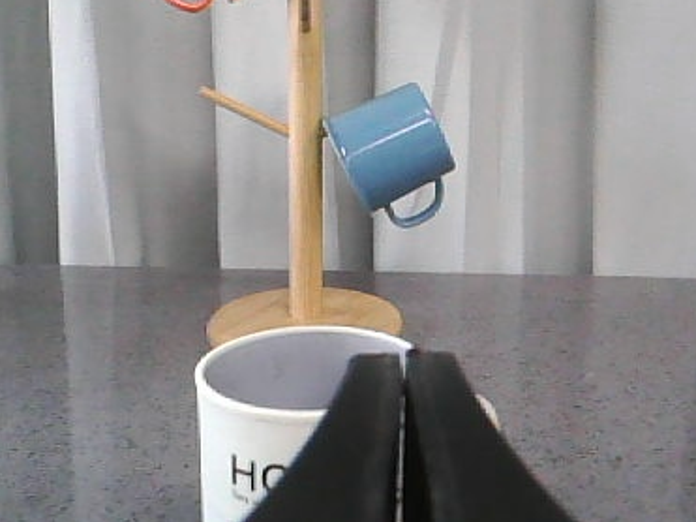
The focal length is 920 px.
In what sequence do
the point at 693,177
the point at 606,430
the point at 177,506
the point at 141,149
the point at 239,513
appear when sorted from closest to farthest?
the point at 239,513 < the point at 177,506 < the point at 606,430 < the point at 693,177 < the point at 141,149

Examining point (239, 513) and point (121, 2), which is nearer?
point (239, 513)

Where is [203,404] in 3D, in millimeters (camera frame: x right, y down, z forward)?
(-48, 48, 317)

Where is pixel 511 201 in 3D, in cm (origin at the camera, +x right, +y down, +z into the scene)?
(13.7, -4.9, 76.8)

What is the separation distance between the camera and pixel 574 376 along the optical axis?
56.9 cm

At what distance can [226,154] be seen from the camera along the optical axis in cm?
78.8

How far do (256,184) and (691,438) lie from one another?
0.423 meters

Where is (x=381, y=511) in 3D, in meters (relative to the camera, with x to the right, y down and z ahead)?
(0.003, 0.024, 0.091)

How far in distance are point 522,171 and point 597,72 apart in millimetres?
101

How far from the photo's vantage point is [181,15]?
30.24 inches

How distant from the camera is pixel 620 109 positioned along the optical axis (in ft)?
2.416

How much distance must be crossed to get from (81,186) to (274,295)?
0.221 m

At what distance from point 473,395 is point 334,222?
27.10 inches

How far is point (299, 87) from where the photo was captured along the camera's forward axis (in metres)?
0.604

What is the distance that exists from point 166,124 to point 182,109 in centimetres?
2.0

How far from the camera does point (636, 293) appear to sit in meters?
0.723

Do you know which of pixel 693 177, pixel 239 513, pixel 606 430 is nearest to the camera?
pixel 239 513

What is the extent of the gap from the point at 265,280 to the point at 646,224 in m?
0.320

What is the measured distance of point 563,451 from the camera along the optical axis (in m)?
0.480

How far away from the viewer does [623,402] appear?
1.748ft

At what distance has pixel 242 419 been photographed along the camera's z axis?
304mm

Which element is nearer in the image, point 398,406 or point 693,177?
point 398,406

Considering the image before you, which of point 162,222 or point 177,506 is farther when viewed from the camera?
point 162,222
